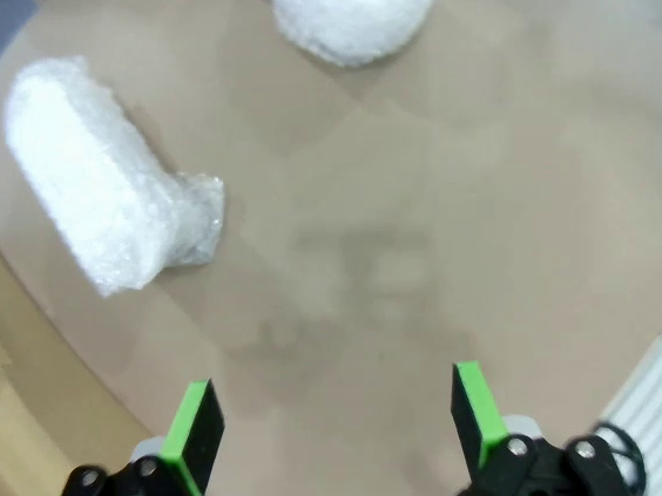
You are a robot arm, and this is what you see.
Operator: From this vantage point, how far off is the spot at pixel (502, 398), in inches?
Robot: ~9.9 in
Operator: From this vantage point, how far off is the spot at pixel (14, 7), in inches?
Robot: ~12.0 in
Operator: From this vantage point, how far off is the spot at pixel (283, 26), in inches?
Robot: ~10.0 in
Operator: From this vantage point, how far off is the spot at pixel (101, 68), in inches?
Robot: ~11.2 in
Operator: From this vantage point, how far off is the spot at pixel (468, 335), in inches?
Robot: ~10.1 in
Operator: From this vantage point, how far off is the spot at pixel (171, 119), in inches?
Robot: ~10.9 in
